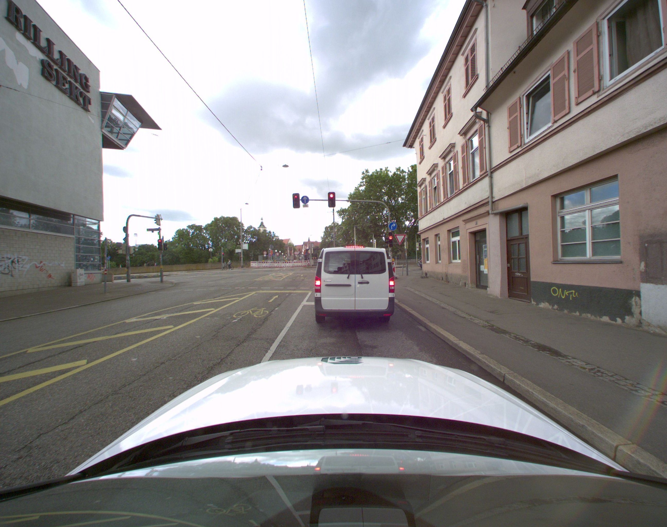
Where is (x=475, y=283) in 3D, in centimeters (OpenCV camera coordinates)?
(618, 98, 1127)

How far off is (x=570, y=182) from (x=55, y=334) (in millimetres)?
12619

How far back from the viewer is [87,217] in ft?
54.9

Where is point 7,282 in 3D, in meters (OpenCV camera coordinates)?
(-16.81, 1.03, 12.70)

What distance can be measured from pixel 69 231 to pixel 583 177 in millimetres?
25970

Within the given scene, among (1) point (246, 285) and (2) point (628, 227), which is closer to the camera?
(2) point (628, 227)

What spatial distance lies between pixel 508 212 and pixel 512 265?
1.86 metres

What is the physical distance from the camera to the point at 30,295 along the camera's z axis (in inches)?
505

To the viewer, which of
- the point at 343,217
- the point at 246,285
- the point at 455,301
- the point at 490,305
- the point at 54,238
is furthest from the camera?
the point at 343,217

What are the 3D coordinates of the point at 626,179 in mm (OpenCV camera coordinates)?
(5837, -1652, 5054)

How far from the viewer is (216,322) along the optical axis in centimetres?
634

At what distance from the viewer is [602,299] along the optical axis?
5.53 metres

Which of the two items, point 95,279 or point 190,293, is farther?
point 95,279

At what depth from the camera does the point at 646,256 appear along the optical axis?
4764 mm

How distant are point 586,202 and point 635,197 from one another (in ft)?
3.71

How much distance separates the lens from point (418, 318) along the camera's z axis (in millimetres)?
6330

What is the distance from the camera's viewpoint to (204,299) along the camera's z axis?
9.90m

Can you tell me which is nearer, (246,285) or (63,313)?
(63,313)

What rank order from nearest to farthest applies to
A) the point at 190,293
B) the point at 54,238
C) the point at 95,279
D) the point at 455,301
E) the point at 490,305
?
the point at 490,305, the point at 455,301, the point at 190,293, the point at 54,238, the point at 95,279

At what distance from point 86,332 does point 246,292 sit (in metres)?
6.31

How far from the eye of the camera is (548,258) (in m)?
6.97

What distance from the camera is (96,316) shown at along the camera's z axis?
290 inches

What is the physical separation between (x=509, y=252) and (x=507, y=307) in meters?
2.60
